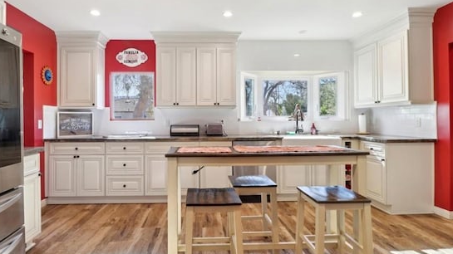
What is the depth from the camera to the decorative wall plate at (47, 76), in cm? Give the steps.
Edges: (47, 66), (47, 85)
True span parallel to the image plane ≈ 25.1 cm
Span in pixels = 85 - 66 = 19 px
Focal length ≈ 270 px
Depth = focal length · true span / span in pixels = 270 · 25.1 / 19 = 356.7 cm
